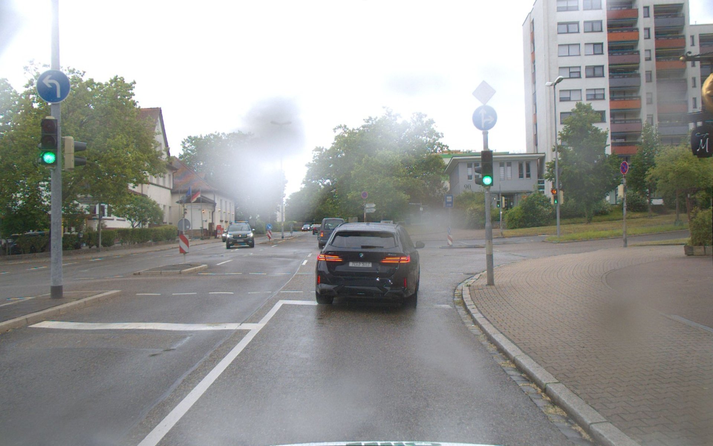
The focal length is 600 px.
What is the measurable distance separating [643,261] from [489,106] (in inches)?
291

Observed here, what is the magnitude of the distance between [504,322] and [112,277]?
40.1 feet

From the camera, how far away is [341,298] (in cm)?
1012

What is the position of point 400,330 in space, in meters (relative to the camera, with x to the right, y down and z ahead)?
(0.63, 1.75, 9.89)

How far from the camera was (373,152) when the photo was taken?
245ft

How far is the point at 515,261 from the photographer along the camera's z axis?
74.0 feet

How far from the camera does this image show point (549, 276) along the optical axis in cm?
1503

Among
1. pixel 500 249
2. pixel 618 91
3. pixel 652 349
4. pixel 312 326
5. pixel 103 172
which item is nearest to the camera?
pixel 652 349

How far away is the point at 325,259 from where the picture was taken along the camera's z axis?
33.3ft

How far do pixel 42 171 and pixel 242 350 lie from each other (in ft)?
101

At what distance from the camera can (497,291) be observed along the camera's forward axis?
12.7 meters

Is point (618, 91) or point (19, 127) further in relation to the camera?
point (618, 91)

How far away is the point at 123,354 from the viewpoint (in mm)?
6931

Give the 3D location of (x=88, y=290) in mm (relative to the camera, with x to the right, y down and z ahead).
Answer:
(-5868, 1451, 12863)

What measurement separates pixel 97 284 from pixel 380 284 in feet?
26.0

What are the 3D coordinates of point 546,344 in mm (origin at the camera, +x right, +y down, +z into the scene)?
(2194, 1423, 7160)

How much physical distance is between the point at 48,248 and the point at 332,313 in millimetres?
32878

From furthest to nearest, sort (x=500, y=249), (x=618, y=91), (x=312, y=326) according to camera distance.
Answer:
(x=618, y=91) > (x=500, y=249) > (x=312, y=326)

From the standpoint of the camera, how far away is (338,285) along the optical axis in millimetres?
10080

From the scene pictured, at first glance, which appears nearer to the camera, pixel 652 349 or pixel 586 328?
pixel 652 349

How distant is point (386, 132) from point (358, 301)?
6796 centimetres

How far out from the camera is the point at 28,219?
35486 mm

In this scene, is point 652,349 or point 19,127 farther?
point 19,127
